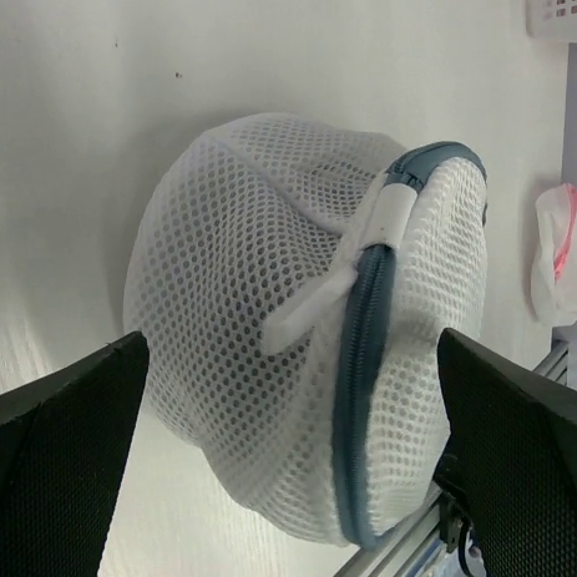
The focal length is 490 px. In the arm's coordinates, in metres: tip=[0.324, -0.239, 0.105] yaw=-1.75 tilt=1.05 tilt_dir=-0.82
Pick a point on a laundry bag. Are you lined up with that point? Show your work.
Laundry bag: pixel (273, 302)
Spot straight below the gripper: (288, 341)
Offset right in the image ≈ -0.005 m
Offset up in the image ≈ 0.012 m
Image right, in the arm's axes = (cos(yaw), sin(yaw)) = (cos(-1.75), sin(-1.75)) = (-0.178, -0.984)
Image up, in the arm's axes = (-sin(yaw), cos(yaw)) = (0.984, -0.178)
Move = offset right × image right + offset up × image up = -0.005 × (-0.178, -0.984) + 0.012 × (0.984, -0.178) = (0.013, 0.003) m
Target = tip + move = (0.324, -0.239) + (0.013, 0.003) = (0.337, -0.236) m
Length of the move = √(0.013² + 0.003²) = 0.013 m
Lined up (within 0.02 m)? 0.013 < 0.02, so yes
